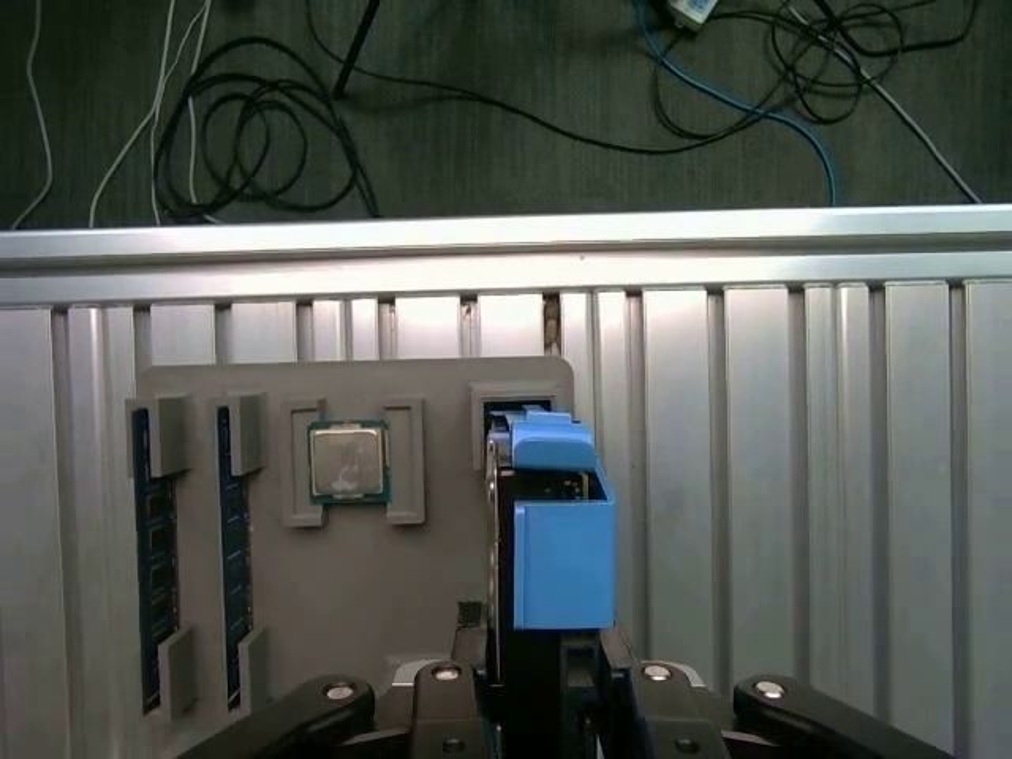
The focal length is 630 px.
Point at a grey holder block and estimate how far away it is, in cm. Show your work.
Pixel: (402, 411)
Edge pixels: (404, 399), (406, 524)
Size in pixels = sqrt((406 - 404)**2 + (524 - 399)**2) = 125 px
Actual size ~ 5.7 cm
Depth = focal length * actual size / size in pixels = 630 * 5.7 / 125 = 28.7 cm
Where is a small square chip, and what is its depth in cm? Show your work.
Pixel: (350, 473)
Edge pixels: (347, 423), (349, 502)
Size in pixels = sqrt((349 - 347)**2 + (502 - 423)**2) = 79 px
Actual size ~ 3.6 cm
Depth = focal length * actual size / size in pixels = 630 * 3.6 / 79 = 28.7 cm
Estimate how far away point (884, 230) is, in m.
0.30
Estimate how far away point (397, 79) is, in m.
1.15
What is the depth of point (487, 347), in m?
0.30
